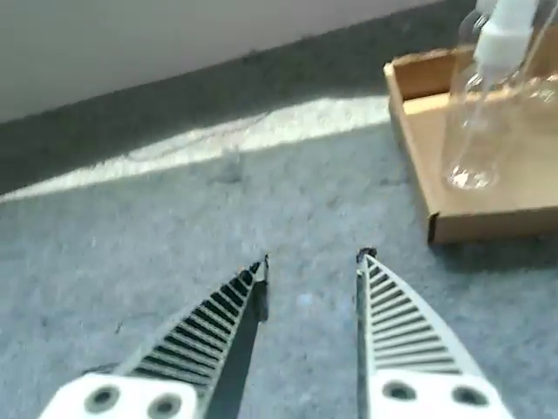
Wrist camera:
depth check: the spot at (349,145) vs the spot at (185,396), which is farther
Reply in plain English.
Answer: The farther one is the spot at (349,145).
From where this photo was taken, how far away is the spot at (58,193)? Reply in plain English.
Answer: Roughly 390 mm.
Give the 3D distance separating the spot at (58,193) and the spot at (185,396). Reply in plain English.
Answer: roughly 376 mm
Which object lies further away from the lens, the spot at (87,205) or the spot at (377,325)? Reply in plain English.
Answer: My answer is the spot at (87,205).
depth of the spot at (114,165)
Reply in plain English.
Answer: Its depth is about 392 mm.
Estimate the camera's range to the spot at (457,161). Reply in plain English.
Answer: I'd estimate 276 mm.
How far is the spot at (114,165) away from the spot at (87,205)? Reply in plain English.
Answer: Somewhere around 48 mm.
